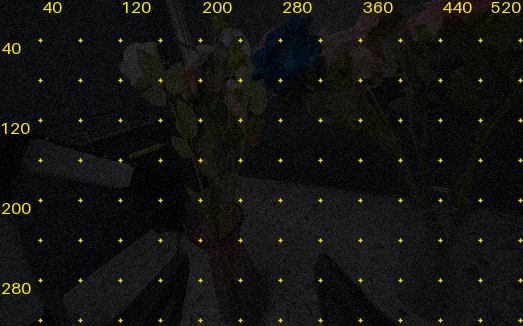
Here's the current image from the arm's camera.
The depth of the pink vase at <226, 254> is 295 millimetres.
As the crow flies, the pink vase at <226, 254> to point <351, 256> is 316 millimetres.
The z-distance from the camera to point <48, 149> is 332 millimetres.
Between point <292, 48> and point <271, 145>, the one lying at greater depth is point <271, 145>.
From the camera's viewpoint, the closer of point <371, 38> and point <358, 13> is point <371, 38>.
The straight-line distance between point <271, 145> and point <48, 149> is 668 millimetres.
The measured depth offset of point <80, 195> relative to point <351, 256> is 167 millimetres.
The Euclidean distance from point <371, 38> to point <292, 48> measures 240 millimetres.
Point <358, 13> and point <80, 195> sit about 966 millimetres from each other.
